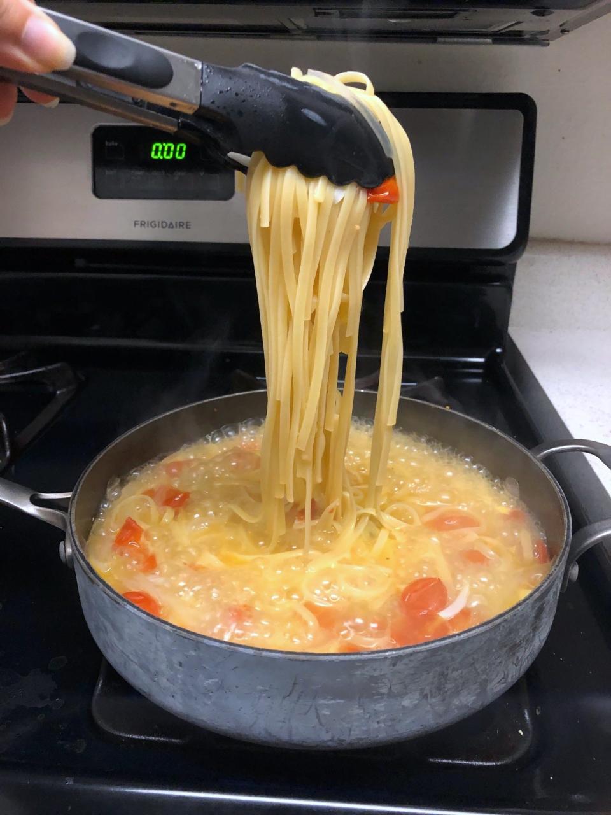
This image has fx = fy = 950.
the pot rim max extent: 27.4 centimetres
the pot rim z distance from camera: 52.1 centimetres
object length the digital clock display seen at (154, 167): 14.1 centimetres
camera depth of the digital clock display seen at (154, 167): 93.8 centimetres
